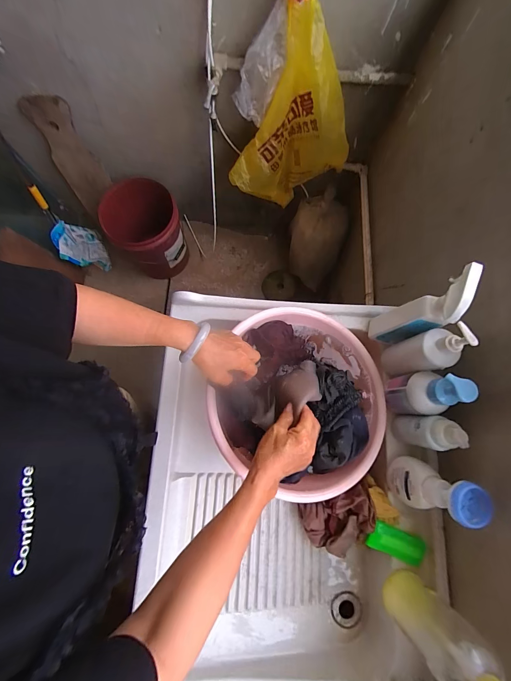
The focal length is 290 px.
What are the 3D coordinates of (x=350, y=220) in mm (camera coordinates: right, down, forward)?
(422, -533, 1285)

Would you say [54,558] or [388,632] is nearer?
[54,558]

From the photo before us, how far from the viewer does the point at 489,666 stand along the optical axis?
37.7cm

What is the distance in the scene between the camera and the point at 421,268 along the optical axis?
779 millimetres

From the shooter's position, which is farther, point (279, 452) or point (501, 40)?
point (501, 40)

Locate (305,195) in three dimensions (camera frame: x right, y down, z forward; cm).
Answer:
(22.5, -65.4, 130.9)

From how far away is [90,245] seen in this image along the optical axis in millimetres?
1447

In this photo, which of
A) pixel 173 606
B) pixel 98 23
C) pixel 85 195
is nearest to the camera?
pixel 173 606

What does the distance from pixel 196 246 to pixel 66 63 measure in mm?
798

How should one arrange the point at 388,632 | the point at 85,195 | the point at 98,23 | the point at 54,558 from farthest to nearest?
the point at 85,195
the point at 98,23
the point at 388,632
the point at 54,558

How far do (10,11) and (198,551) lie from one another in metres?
1.361

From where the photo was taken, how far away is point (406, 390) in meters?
0.543

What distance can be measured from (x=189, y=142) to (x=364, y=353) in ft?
3.424

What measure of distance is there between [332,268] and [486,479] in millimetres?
1077

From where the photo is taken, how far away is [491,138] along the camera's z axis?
1.791 ft

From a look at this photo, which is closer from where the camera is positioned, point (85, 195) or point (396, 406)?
point (396, 406)

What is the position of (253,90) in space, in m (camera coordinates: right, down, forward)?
(-0.005, -0.724, 0.840)

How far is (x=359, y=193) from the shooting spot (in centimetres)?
122.6

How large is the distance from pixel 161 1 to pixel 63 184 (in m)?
0.875

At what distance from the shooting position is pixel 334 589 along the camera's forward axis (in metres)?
0.645

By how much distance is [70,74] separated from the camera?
0.922m

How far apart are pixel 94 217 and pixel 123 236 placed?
0.552 meters

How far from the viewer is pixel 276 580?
61.3 cm
